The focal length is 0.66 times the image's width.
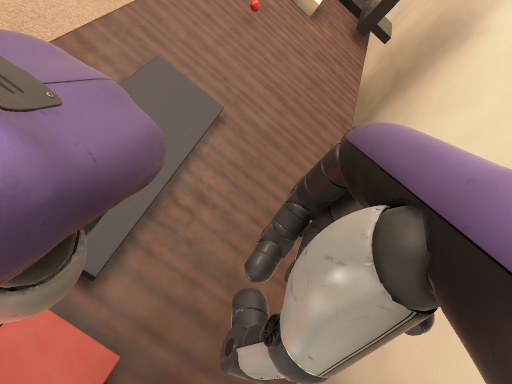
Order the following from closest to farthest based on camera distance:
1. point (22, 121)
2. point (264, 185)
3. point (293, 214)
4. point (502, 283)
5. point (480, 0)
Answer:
point (502, 283)
point (22, 121)
point (293, 214)
point (264, 185)
point (480, 0)

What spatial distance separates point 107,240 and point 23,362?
0.496 ft

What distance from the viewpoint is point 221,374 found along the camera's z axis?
17.60 inches

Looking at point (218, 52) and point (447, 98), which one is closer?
point (218, 52)

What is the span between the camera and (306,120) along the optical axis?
885 mm

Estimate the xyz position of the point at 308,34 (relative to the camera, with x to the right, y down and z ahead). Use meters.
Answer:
(0.181, -0.542, 1.175)

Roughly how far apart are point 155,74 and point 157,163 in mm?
499

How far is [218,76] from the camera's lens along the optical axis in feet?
2.52

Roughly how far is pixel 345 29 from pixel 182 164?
3.803 ft

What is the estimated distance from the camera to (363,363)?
86.1cm

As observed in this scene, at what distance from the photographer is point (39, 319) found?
348 mm

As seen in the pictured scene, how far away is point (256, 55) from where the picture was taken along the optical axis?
35.72 inches

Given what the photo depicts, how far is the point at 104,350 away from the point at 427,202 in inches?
14.66

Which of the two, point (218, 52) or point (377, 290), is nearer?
point (377, 290)

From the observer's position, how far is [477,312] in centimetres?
8.8

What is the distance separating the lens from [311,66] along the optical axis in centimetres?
106.2

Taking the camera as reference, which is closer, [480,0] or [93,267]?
[93,267]

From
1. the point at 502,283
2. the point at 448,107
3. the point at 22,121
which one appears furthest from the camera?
the point at 448,107

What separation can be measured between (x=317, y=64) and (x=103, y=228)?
89.0 cm

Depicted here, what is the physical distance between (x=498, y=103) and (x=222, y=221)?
3.227ft

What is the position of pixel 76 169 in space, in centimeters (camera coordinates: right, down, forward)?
(-6.2, -0.8, 11.8)

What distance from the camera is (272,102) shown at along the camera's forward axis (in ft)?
2.75

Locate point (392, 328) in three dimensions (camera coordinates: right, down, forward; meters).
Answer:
(0.051, 0.051, 0.128)
